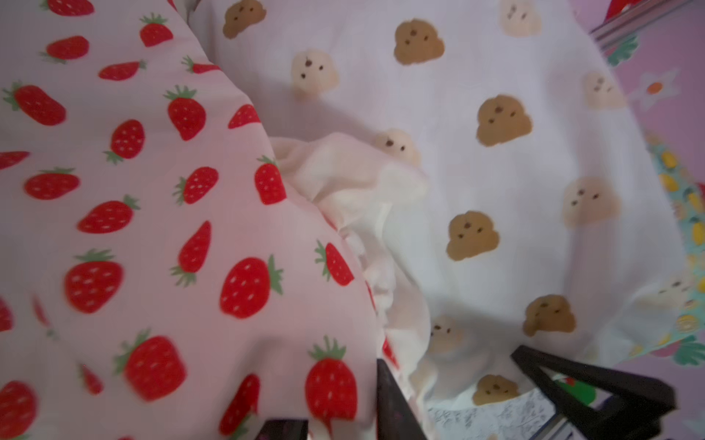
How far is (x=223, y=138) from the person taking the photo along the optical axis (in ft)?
0.359

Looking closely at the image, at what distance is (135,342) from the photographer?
81 mm

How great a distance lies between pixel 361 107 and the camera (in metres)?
0.189

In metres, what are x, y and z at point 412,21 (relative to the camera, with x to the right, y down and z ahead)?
(0.053, -0.151, 0.194)

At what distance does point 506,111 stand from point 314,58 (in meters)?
0.153

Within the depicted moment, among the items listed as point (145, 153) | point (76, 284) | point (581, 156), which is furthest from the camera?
point (581, 156)

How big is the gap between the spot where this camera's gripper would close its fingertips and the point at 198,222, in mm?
78

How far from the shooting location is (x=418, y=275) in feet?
0.658

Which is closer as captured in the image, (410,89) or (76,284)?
(76,284)

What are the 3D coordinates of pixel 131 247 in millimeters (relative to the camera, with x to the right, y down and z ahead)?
(-82, 8, 94)

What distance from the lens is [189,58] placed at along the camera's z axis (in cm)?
13.2

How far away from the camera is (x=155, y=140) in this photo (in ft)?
0.357

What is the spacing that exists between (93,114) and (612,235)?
0.320 meters

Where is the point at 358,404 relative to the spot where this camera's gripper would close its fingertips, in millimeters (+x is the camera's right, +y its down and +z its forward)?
(4, -3, -25)

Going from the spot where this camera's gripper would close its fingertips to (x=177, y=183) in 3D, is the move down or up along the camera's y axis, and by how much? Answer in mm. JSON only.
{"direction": "up", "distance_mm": 67}

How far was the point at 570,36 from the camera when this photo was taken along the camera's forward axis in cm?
19.3

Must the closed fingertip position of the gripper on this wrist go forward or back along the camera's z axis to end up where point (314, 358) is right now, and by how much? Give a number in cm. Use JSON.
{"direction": "back", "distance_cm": 1.9}

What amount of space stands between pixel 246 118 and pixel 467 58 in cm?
18.0

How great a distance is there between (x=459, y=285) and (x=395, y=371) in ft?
0.389

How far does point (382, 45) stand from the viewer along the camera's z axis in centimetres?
19.4

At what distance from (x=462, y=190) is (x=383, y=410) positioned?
0.168 meters

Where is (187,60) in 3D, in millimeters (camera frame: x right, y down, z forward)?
(-84, -83, 130)

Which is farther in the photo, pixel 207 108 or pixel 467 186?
pixel 467 186

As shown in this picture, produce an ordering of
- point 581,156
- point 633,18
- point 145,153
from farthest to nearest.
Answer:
point 633,18 > point 581,156 > point 145,153

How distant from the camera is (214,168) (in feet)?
0.341

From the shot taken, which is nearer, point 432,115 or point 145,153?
point 145,153

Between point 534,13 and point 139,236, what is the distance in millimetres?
297
